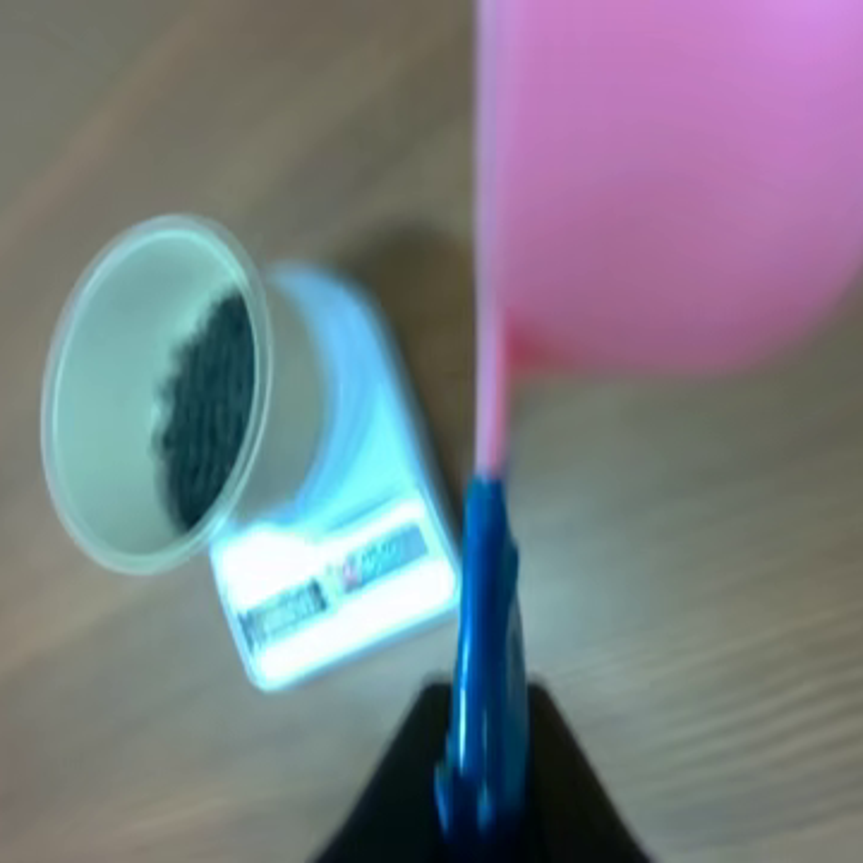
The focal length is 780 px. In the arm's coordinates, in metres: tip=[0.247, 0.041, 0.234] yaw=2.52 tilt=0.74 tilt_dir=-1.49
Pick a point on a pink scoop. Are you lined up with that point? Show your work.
Pink scoop: at (705, 128)
Where the gripper would land if lowered straight down: (810, 583)
Gap right in the image ≈ 0.032 m, after correcting for the viewing angle (in raw pixels, the point is left of the landing spot)
Gap up in the image ≈ 0.061 m
Image right, in the arm's axes = (cos(yaw), sin(yaw)) = (cos(2.52), sin(2.52)) = (-0.813, 0.582)
Image up, in the arm's axes = (-sin(yaw), cos(yaw)) = (-0.582, -0.813)
Move = gap right × image right + gap up × image up = 0.032 × (-0.813, 0.582) + 0.061 × (-0.582, -0.813) = (-0.062, -0.031) m
Goal = tip + move = (0.247, 0.041) + (-0.062, -0.031) = (0.185, 0.010) m
Distance to move = √((-0.062)² + (-0.031)²) = 0.069 m
Lined up (within 0.02 m)? 0.069 ≥ 0.02, so no
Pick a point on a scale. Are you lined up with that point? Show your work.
Scale: at (339, 571)
Where the gripper would land if lowered straight down: (810, 583)
Gap right in the image ≈ -0.227 m
Gap up in the image ≈ -0.004 m
Image right, in the arm's axes = (cos(yaw), sin(yaw)) = (cos(2.52), sin(2.52)) = (-0.813, 0.582)
Image up, in the arm's axes = (-sin(yaw), cos(yaw)) = (-0.582, -0.813)
Move = gap right × image right + gap up × image up = -0.227 × (-0.813, 0.582) + (-0.004) × (-0.582, -0.813) = (0.187, -0.129) m
Goal = tip + move = (0.247, 0.041) + (0.187, -0.129) = (0.434, -0.088) m
Distance to move = √(0.187² + (-0.129)²) = 0.227 m
Lined up (within 0.02 m)? 0.227 ≥ 0.02, so no
